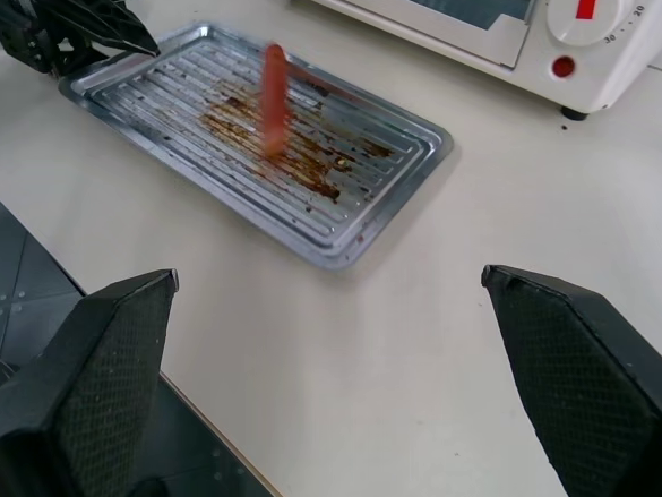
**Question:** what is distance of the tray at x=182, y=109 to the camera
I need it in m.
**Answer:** around 0.321m

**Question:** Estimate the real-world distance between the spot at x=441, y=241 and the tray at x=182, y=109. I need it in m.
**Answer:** around 0.208m

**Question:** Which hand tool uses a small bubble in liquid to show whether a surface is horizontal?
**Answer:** A spirit level uses a bubble to show whether a surface is horizontal.

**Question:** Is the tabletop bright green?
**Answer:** No, the tabletop is a pale off-white.

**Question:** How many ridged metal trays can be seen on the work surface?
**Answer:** There is one ridged metal tray.

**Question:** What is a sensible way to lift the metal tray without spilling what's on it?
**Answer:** Grip it firmly by the rim and keep it level as you lift.

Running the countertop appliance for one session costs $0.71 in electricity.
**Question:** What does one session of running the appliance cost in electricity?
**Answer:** One session costs $0.71.

